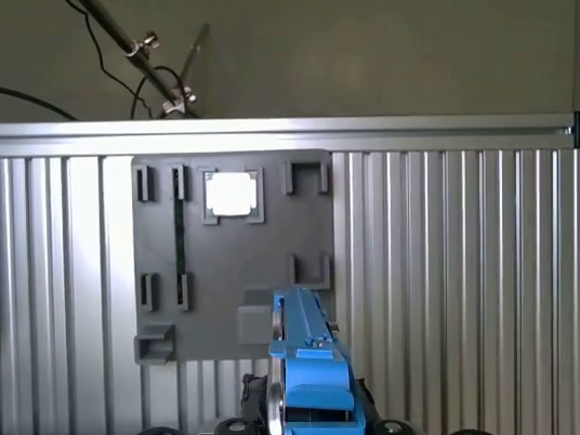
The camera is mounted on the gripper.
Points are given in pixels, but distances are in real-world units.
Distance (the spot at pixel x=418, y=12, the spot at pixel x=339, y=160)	1.104 metres.
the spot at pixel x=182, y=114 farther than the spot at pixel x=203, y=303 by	0.485 metres.
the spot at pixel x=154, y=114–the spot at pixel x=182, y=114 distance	0.408 metres.
